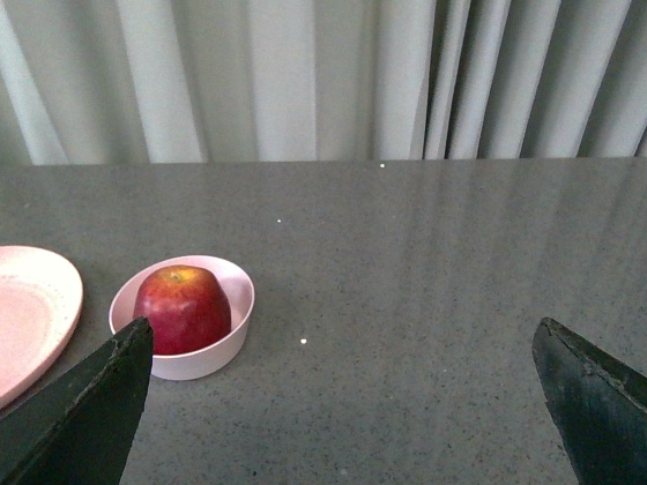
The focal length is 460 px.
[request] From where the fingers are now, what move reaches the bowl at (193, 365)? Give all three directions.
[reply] To get to the bowl at (193, 365): 9.5 centimetres to the left, 20.0 centimetres down and 17.7 centimetres forward.
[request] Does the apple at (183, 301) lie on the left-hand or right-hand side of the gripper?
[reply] From what I can see, left.
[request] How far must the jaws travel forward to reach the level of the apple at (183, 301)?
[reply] Close to 19.8 centimetres.
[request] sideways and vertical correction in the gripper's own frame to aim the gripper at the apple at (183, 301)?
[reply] To center the apple at (183, 301) on the tool axis, the gripper moves 10.1 centimetres to the left and 15.4 centimetres down.
